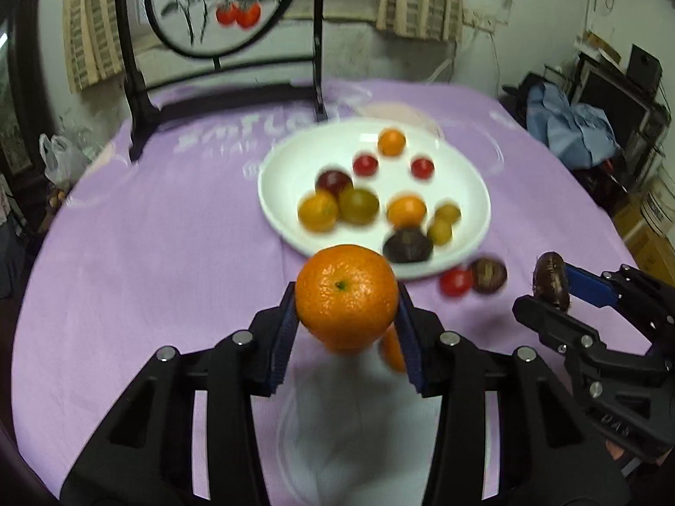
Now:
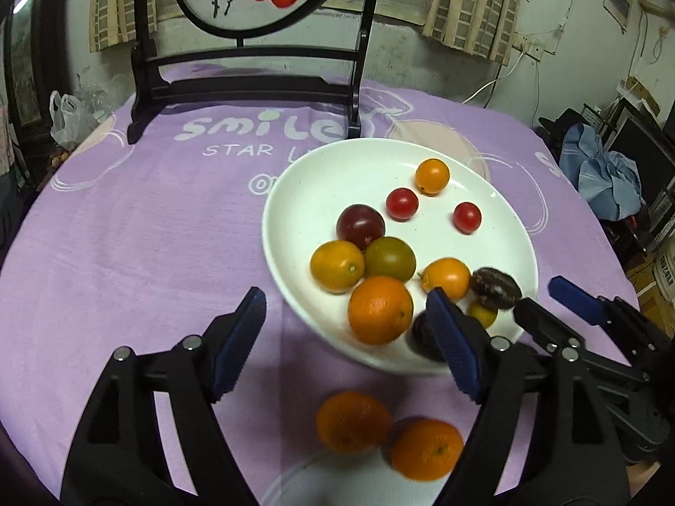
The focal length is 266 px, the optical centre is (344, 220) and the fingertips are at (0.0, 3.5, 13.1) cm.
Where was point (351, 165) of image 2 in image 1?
[322, 143]
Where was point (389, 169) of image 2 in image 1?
[353, 142]
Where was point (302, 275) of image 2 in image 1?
[295, 224]
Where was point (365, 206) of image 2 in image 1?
[334, 170]
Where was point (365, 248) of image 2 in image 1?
[338, 198]
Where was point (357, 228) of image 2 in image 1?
[330, 186]
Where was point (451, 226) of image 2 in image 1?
[410, 176]
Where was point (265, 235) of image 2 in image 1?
[262, 202]
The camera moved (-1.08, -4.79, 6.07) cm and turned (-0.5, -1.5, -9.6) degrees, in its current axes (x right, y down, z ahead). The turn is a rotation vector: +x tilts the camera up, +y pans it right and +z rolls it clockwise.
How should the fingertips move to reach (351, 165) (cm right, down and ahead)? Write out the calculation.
Same point in image 1: (322, 143)
Lens distortion: too large to triangulate
Depth by eye ~ 28.1 cm
Right of the camera ~ 0.7 cm
Down from the camera ~ -6.0 cm
Offset = (right, down, depth) - fingertips = (0.7, -6.0, 28.1) - (0.0, 3.5, 13.1) = (0.7, -9.5, 15.0) cm
Between the fingers? no
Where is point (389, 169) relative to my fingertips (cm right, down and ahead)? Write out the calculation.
Same point in image 1: (353, 142)
Lens distortion: too large to triangulate
Depth by eye ~ 29.3 cm
Right of the camera ~ 5.0 cm
Down from the camera ~ -5.8 cm
Offset = (right, down, depth) - fingertips = (5.0, -5.8, 29.3) - (0.0, 3.5, 13.1) = (5.0, -9.3, 16.2) cm
Between the fingers? no
